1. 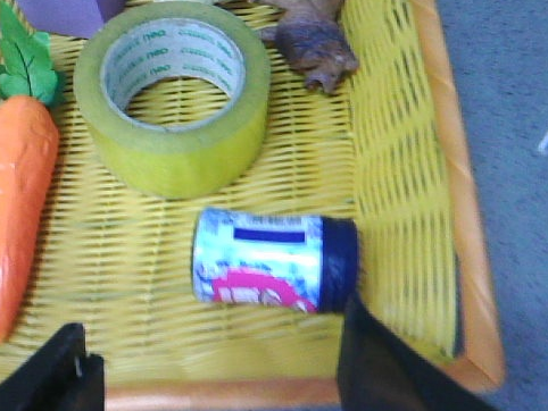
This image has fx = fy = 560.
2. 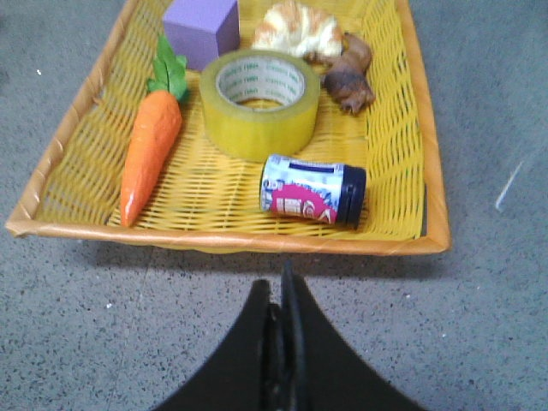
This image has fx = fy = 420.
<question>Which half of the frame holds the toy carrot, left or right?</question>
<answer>Left.</answer>
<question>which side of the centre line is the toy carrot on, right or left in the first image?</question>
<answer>Left.</answer>
